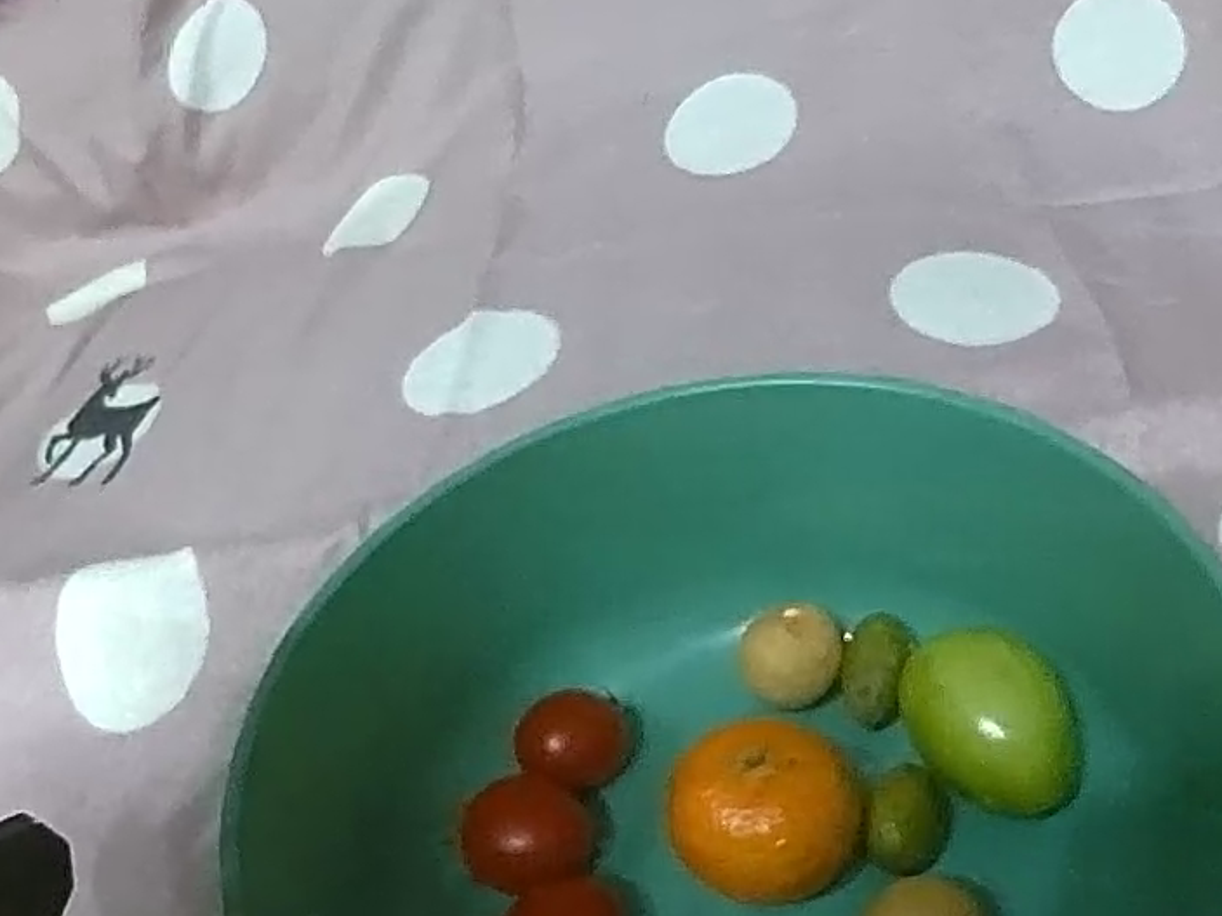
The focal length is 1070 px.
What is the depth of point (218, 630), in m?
0.318
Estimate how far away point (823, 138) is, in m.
0.496
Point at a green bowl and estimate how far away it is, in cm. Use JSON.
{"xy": [607, 550], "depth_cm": 28.0}
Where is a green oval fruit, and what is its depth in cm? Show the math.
Location: (984, 706)
Endpoints: (959, 632), (1024, 815)
Size in pixels = sqrt((1024 - 959)^2 + (815 - 632)^2) = 194 px
Actual size: about 4.6 cm
Depth = focal length * actual size / size in pixels = 1070 * 4.6 / 194 = 25.4 cm
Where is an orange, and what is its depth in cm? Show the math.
Location: (762, 809)
Endpoints: (666, 810), (861, 810)
Size in pixels = 861 - 666 = 195 px
Actual size: about 4.3 cm
Depth = focal length * actual size / size in pixels = 1070 * 4.3 / 195 = 23.6 cm
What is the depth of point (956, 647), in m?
0.253
